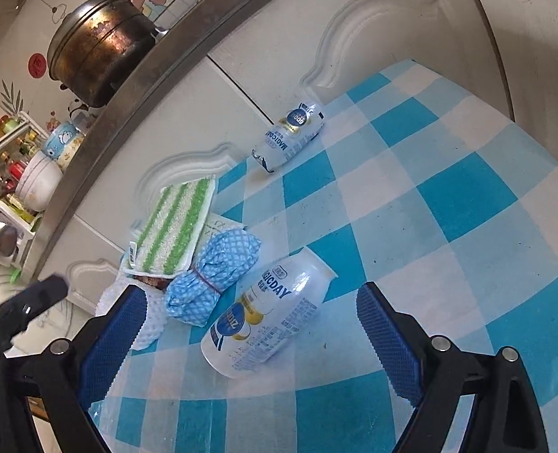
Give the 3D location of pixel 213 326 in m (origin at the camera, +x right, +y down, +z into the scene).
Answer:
(-0.041, 0.064, 0.166)

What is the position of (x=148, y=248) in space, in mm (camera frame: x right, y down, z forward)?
(-138, 25, 274)

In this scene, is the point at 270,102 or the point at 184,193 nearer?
the point at 184,193

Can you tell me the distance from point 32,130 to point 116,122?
690mm

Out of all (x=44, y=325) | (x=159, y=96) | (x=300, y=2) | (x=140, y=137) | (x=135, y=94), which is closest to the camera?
(x=300, y=2)

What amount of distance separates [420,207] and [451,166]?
0.137 ft

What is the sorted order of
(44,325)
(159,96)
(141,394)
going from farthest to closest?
(44,325), (159,96), (141,394)

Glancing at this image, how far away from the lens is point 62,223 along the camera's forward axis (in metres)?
0.460

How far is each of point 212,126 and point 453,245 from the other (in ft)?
1.134

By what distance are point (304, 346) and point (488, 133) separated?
0.205m

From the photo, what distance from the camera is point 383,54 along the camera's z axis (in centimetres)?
31.7

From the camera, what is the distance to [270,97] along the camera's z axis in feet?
1.163

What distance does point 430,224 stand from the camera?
16.0cm

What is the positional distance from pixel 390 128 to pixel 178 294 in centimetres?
24.4

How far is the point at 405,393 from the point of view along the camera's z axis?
0.067 m

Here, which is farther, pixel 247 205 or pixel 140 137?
pixel 140 137

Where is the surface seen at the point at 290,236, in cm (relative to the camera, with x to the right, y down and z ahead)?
(1.0, 0.8, 24.0)

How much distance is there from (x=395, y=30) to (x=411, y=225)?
0.998ft

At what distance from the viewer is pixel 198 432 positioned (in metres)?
0.162

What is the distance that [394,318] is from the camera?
8.6 centimetres

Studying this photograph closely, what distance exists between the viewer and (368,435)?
10.7cm

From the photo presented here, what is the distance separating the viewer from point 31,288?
0.121 meters
